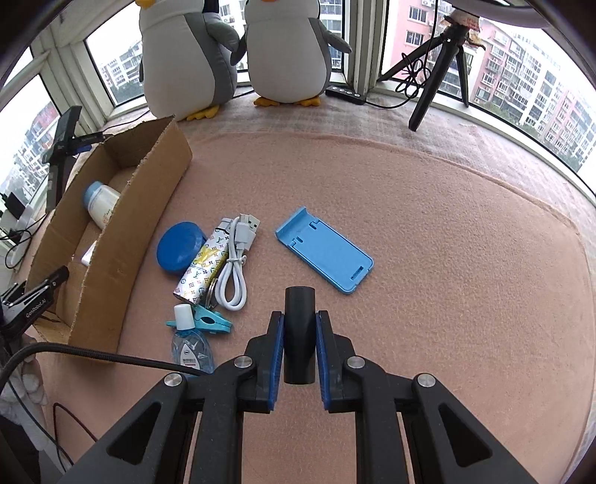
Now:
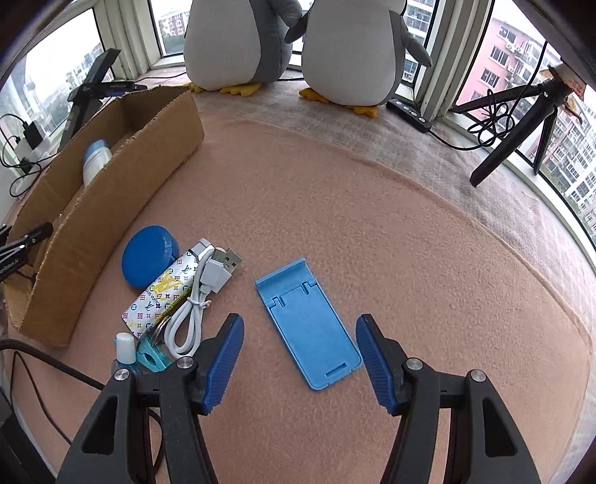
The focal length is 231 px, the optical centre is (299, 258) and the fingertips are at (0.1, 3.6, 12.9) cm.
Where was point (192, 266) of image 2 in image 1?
[223, 237]
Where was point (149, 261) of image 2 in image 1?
[183, 247]
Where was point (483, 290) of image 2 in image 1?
[445, 197]
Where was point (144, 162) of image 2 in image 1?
[155, 180]
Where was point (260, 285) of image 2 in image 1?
[279, 233]
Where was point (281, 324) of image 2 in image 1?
[305, 254]
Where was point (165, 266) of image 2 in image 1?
[200, 245]
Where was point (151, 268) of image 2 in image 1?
[187, 252]
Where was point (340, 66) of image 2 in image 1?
[281, 72]
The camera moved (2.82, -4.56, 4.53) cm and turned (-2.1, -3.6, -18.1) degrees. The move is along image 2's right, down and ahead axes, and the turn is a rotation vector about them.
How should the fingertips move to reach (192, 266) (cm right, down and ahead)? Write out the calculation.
Match in image 1: (223, 237)
Lens distortion: too large to triangulate
Depth: about 13.8 cm
Right of the camera: about -6.9 cm
Down from the camera: about 0.5 cm
Offset = (right, down, depth) - fingertips = (-6.9, 0.5, 13.8) - (0.1, 3.6, 12.9) = (-7.0, -3.1, 0.9) cm
If I closed now, would that point be between the fingertips? no
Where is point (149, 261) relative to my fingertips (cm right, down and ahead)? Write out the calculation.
Match in image 1: (183, 247)
Lens distortion: too large to triangulate
Depth: about 13.8 cm
Right of the camera: about -10.6 cm
Down from the camera: about 0.2 cm
Offset = (right, down, depth) - fingertips = (-10.6, 0.2, 13.8) - (0.1, 3.6, 12.9) = (-10.7, -3.4, 0.9) cm
If I closed now, would that point be between the fingertips? no
